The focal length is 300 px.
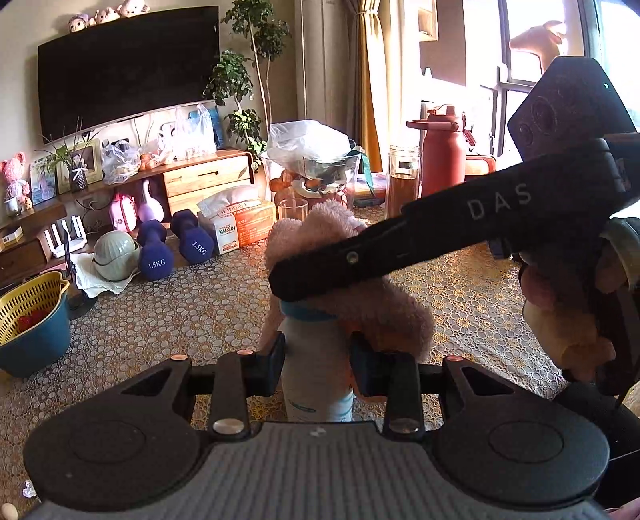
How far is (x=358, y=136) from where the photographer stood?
1.599 m

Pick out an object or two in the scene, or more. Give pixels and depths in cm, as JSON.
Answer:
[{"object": "bottle", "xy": [315, 360], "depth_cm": 12.4}, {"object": "desk", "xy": [480, 280], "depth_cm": 41.9}]

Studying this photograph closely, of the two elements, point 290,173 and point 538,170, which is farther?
point 290,173

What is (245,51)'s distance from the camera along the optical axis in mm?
1417

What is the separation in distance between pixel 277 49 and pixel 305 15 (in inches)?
11.38

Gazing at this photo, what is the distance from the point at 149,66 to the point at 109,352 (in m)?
1.725

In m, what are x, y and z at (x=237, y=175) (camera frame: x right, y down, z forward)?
(-0.450, -0.515, 1.616)

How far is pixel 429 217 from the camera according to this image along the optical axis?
0.271 feet

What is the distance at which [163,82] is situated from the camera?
4.391 ft

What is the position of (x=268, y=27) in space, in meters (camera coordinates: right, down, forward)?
(-0.283, -1.402, 1.329)

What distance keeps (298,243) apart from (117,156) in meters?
1.507

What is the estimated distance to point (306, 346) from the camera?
0.405ft

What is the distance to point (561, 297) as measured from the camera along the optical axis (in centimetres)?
10.2

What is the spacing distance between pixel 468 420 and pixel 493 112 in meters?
3.108

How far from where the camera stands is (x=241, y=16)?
120.3 cm

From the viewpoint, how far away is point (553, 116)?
0.100 m

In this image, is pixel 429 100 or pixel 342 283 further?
pixel 429 100

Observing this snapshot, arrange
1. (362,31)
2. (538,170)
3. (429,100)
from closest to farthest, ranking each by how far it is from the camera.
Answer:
(538,170), (362,31), (429,100)
